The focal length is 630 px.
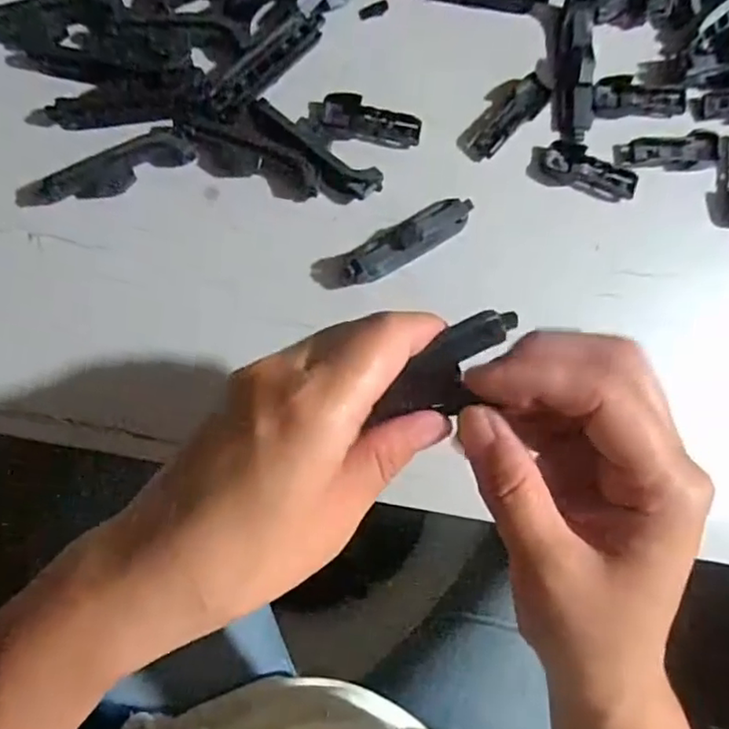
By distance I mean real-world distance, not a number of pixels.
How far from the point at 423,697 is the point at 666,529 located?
322mm

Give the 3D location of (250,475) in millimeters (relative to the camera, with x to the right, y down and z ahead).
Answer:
(-33, 32, 179)

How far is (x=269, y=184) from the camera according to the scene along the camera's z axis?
1.041 feet

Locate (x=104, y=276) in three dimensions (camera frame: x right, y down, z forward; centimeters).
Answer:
(-13.1, -4.4, 31.7)

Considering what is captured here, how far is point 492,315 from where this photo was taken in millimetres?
216

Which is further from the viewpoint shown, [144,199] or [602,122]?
[602,122]

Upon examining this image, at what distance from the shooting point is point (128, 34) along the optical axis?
316 mm

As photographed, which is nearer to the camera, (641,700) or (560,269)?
(641,700)

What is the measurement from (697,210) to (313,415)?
0.917 feet

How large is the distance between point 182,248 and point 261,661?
28.3cm

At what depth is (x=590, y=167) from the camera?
0.343 meters

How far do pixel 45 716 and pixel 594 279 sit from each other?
315 millimetres

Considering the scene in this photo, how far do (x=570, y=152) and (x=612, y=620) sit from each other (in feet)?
0.809

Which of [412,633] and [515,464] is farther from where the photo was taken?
[412,633]

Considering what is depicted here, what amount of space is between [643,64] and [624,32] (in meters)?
0.020

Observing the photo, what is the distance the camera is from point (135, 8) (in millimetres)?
318

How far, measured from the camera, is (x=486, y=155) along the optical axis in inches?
13.28

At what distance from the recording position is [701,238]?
0.351 meters

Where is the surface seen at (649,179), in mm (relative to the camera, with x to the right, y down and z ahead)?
(153, -98, 349)

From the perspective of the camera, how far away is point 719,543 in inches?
13.67

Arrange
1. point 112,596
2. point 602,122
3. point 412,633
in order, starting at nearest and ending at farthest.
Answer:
point 112,596 → point 602,122 → point 412,633

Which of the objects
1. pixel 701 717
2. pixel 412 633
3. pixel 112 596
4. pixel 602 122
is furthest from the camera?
pixel 701 717

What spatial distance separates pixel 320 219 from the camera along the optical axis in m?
0.321
